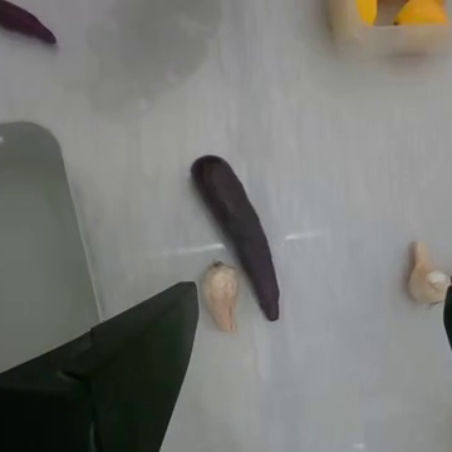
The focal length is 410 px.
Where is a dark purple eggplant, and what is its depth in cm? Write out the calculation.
Location: (219, 186)
Edge pixels: (204, 157), (278, 297)
Apparent span = sqrt((278 - 204)**2 + (297 - 157)**2) = 158 px
Real span ~ 14.8 cm
Distance = focal length * real span / apparent span = 410 * 14.8 / 158 = 38.4 cm
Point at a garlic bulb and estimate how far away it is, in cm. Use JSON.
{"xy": [222, 274], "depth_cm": 35.8}
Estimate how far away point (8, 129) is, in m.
0.286
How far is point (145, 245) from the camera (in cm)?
37.7
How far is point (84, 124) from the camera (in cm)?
37.7
